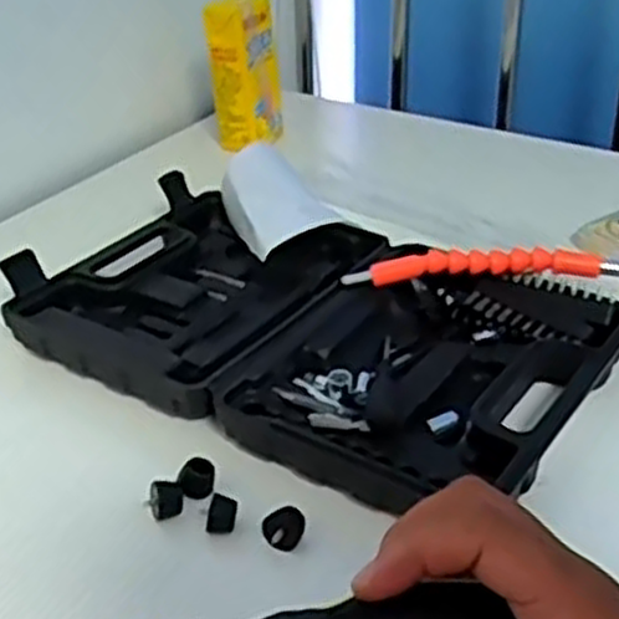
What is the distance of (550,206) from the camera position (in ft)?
3.144

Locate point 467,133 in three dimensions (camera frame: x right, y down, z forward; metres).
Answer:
(0.158, -0.175, 0.933)

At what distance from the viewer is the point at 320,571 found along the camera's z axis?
44.2cm

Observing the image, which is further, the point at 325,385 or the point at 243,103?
the point at 243,103

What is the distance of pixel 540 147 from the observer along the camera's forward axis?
890 mm

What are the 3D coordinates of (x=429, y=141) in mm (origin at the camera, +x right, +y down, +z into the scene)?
(126, -177, 983)

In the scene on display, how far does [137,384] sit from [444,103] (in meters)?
0.649

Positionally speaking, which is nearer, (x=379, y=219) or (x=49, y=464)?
(x=49, y=464)

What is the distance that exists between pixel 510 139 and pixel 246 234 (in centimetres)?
35.6

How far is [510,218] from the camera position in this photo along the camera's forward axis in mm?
1007

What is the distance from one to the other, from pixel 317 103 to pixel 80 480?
2.135ft

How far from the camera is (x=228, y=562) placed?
0.439 meters

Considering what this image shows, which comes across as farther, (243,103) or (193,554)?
(243,103)

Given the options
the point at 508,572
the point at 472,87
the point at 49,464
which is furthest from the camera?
the point at 472,87

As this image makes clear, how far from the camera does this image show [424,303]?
1.960ft

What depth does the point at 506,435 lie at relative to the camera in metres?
0.465

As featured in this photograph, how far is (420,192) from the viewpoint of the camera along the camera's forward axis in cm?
105.8

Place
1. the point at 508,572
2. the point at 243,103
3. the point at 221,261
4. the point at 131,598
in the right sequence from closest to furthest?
the point at 508,572
the point at 131,598
the point at 221,261
the point at 243,103

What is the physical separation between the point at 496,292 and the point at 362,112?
0.490m

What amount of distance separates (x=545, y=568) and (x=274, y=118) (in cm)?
68.3

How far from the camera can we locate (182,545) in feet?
1.468

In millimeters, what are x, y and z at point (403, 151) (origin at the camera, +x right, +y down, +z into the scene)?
(102, -173, 1020)

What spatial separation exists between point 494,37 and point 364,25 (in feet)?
0.664
